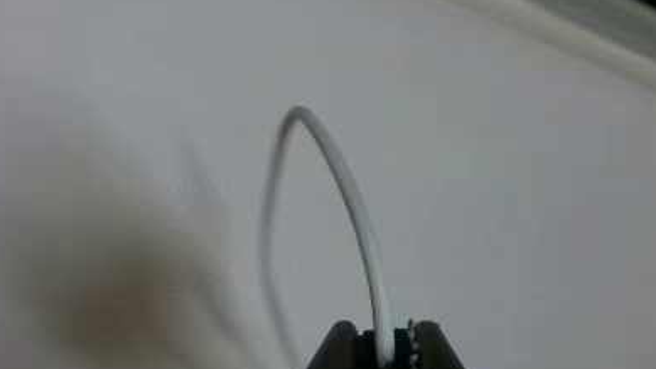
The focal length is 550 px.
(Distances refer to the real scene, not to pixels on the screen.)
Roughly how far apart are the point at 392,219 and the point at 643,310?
19.2cm

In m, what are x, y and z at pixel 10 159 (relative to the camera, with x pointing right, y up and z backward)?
(-0.130, 0.011, -0.240)

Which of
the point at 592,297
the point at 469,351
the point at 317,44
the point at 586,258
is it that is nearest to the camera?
the point at 317,44

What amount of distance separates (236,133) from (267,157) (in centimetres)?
1.7

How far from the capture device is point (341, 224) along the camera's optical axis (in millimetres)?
272

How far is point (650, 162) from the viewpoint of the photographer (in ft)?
0.842

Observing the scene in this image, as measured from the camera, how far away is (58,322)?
306mm

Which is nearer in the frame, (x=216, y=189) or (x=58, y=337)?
(x=216, y=189)

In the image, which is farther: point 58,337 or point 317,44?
point 58,337

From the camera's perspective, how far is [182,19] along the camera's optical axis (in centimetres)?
20.4

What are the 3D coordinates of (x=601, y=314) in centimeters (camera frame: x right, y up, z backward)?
(17.2, -8.2, -33.2)

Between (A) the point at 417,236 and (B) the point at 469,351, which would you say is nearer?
(A) the point at 417,236

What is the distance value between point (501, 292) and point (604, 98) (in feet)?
0.426

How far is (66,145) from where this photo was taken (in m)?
0.237

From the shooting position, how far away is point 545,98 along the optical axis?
23.2 cm

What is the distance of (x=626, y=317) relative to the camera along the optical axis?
33.6cm

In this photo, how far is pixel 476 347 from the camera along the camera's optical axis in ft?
1.130

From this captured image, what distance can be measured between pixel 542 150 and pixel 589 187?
3.9 cm

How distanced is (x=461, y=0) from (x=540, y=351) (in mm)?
247

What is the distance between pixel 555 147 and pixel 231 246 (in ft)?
0.537

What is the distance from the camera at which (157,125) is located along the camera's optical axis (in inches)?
9.13

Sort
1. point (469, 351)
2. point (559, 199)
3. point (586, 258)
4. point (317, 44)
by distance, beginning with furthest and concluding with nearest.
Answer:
point (469, 351)
point (586, 258)
point (559, 199)
point (317, 44)

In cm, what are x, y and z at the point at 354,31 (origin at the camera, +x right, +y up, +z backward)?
(1.1, 5.9, -20.9)
